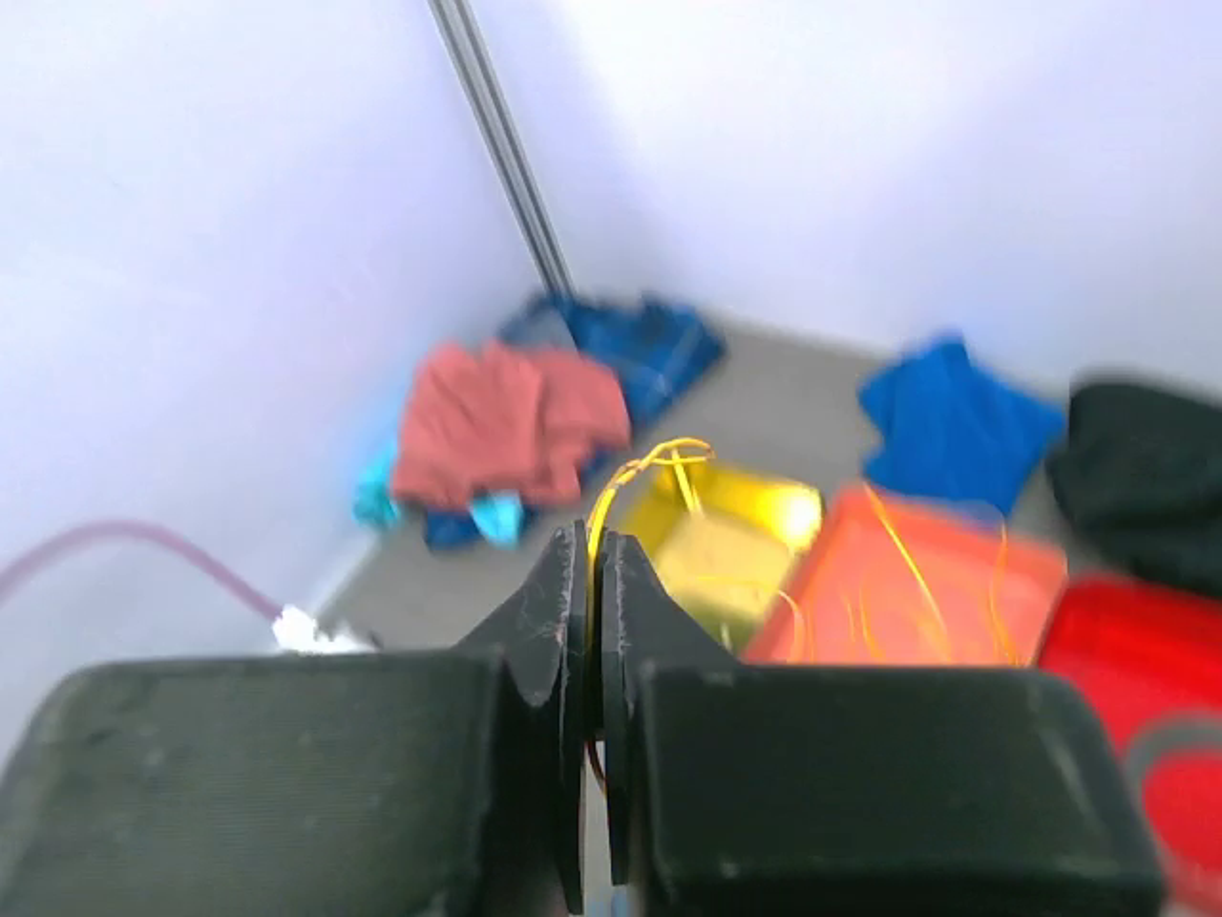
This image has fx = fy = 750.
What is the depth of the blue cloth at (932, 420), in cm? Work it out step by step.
Physical size ≈ 18.4 cm
Edges: (869, 379), (1025, 480)
Size in pixels = sqrt((1025 - 869)^2 + (480 - 379)^2) = 186 px
Depth = focal length * physical size / size in pixels = 750 * 18.4 / 186 = 74.2 cm
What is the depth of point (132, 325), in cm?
64.1
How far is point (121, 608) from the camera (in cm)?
70.4
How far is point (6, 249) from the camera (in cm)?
55.7
